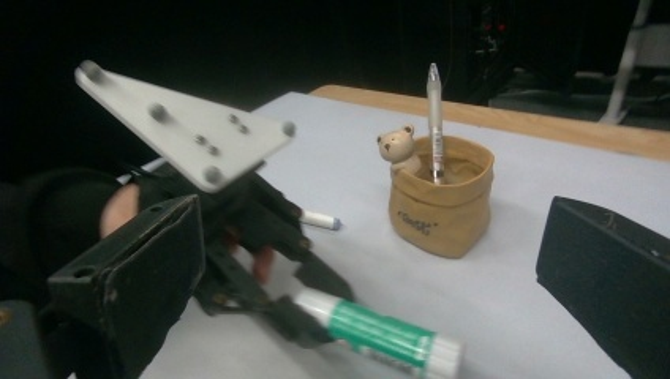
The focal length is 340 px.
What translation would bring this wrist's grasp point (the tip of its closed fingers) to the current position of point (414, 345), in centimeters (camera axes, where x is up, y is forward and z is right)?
(-7.2, 6.1, 3.2)

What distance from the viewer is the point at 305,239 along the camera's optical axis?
0.224m

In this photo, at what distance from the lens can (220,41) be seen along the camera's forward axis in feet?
3.132

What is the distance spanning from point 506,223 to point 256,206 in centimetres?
21.9

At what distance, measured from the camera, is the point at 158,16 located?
2.614 feet

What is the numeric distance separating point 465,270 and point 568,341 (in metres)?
0.078

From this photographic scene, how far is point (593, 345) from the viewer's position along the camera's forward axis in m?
0.209

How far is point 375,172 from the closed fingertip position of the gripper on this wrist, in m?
0.299

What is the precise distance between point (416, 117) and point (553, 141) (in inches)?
6.99

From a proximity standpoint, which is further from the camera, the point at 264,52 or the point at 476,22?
the point at 476,22

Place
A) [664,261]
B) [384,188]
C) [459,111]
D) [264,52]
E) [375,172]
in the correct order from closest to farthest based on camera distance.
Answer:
[664,261] → [384,188] → [375,172] → [459,111] → [264,52]

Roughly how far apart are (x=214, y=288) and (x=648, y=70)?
2170mm

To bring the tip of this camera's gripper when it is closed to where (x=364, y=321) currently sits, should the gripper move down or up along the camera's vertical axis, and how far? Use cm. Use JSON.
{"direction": "down", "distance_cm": 6.6}

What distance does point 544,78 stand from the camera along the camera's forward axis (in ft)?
5.524

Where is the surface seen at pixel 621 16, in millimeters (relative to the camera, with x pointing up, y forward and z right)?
(774, 1531, 1287)

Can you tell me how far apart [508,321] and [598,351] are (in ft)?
0.162

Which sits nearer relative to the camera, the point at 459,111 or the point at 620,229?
the point at 620,229

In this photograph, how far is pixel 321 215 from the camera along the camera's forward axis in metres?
0.343

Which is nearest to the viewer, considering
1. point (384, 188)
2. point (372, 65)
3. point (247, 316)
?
point (247, 316)

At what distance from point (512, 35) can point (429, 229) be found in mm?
2000

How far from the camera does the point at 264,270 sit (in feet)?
0.782

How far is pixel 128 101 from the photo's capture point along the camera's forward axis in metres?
0.149

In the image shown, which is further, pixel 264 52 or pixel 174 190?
pixel 264 52

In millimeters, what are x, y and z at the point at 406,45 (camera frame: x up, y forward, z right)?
(664, 1576, 333)

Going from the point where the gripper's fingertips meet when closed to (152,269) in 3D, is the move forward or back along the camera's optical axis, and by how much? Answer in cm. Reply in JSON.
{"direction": "back", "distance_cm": 4.7}

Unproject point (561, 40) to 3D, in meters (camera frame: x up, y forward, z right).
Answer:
(0.655, 1.498, 0.999)

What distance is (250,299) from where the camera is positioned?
0.185 meters
